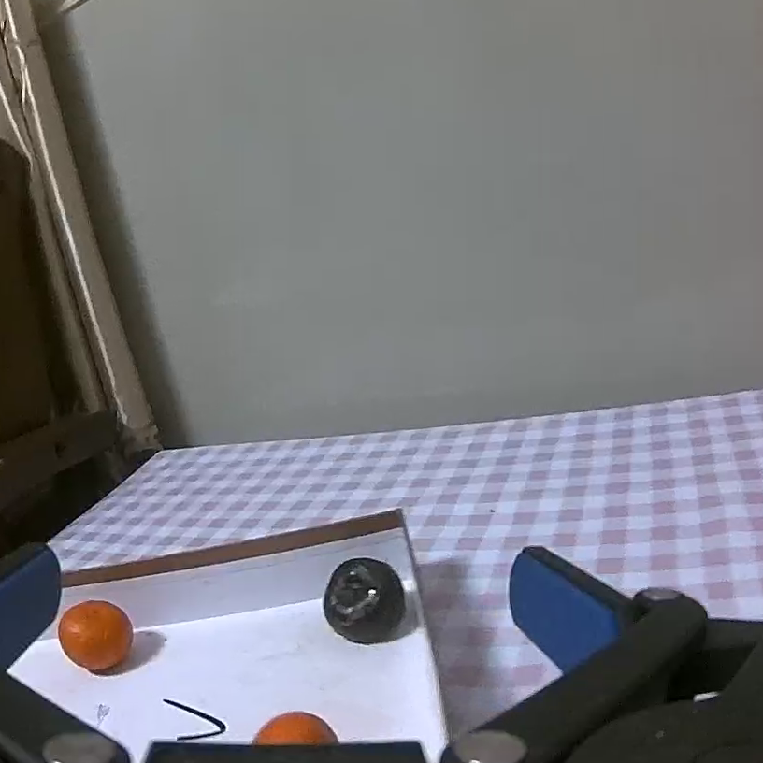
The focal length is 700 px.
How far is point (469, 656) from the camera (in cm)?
29.4
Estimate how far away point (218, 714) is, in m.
0.298
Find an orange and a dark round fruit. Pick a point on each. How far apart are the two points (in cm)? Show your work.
Orange: at (93, 627), depth ≈ 34.3 cm
Dark round fruit: at (363, 594), depth ≈ 32.3 cm
Difference across the image ≈ 14.0 cm
Depth difference = 34.3 − 32.3 = 2.0 cm
Straight-line distance = √(difference across the image² + depth difference²) = √(14.0² + 2.0²) = 14.1 cm
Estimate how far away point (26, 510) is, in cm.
62.6
